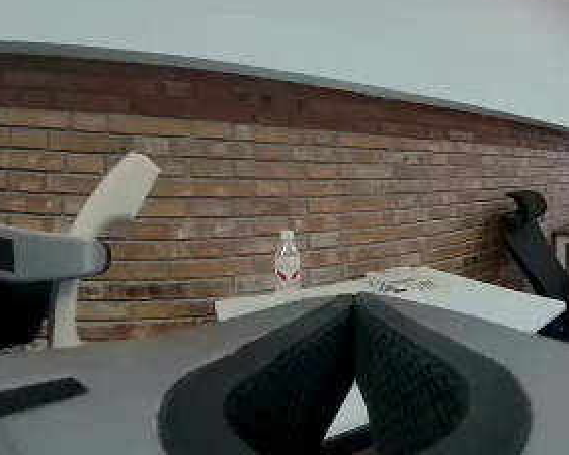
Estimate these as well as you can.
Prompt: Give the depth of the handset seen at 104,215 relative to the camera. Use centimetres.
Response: Approx. 22 cm.

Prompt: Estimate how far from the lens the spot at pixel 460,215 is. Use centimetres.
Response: Approx. 125 cm.

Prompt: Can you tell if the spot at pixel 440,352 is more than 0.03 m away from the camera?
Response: Yes.

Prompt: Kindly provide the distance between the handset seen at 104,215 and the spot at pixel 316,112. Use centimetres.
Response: Approx. 91 cm.

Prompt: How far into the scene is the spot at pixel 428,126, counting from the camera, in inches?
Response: Approx. 45 in.

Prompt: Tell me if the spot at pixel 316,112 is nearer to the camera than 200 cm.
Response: Yes.

